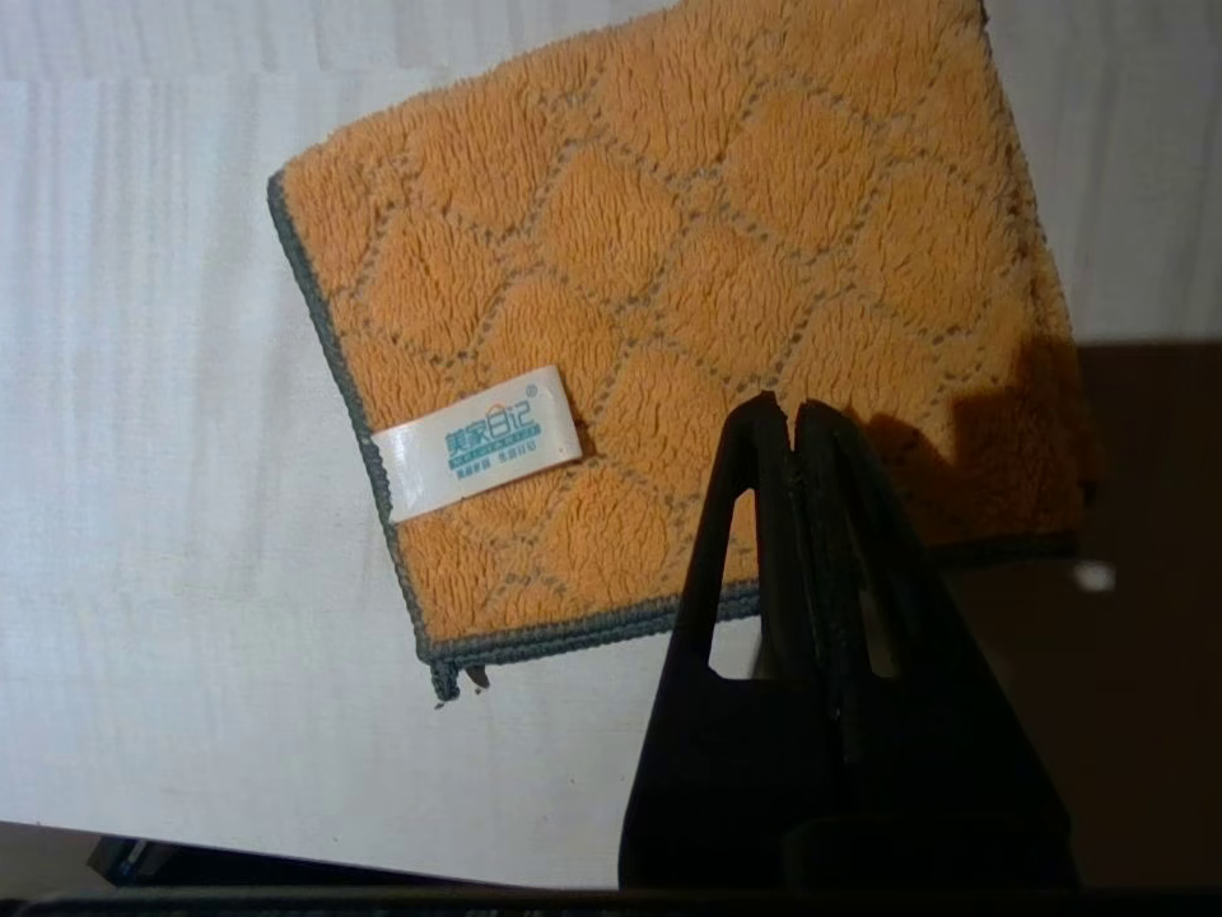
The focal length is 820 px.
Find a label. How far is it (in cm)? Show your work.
Pixel: (476, 441)
Edge pixels: (459, 401), (490, 489)
Apparent size = sqrt((490 - 459)^2 + (489 - 401)^2) = 93 px
Actual size ≈ 2.2 cm
Depth = focal length * actual size / apparent size = 820 * 2.2 / 93 = 19.4 cm
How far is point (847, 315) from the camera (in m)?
0.176
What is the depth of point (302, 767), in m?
0.224
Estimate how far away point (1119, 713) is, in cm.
18.7
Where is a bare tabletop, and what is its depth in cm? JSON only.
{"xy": [105, 381], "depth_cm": 22.4}
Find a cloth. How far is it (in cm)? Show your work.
Pixel: (677, 282)
Edge pixels: (347, 400), (1041, 231)
Apparent size = sqrt((1041 - 347)^2 + (400 - 231)^2) = 714 px
Actual size ≈ 16.3 cm
Depth = focal length * actual size / apparent size = 820 * 16.3 / 714 = 18.7 cm
